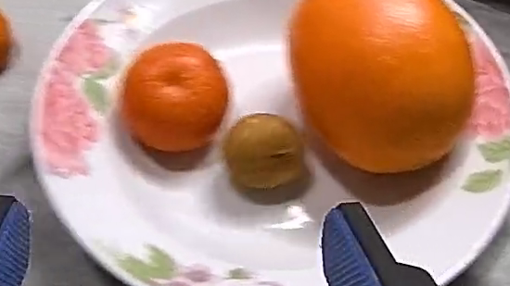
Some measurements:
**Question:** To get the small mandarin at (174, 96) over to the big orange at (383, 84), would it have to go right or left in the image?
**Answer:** right

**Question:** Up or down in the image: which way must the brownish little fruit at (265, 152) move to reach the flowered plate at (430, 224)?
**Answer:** down

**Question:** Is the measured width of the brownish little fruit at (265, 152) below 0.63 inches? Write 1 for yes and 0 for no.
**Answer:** 0

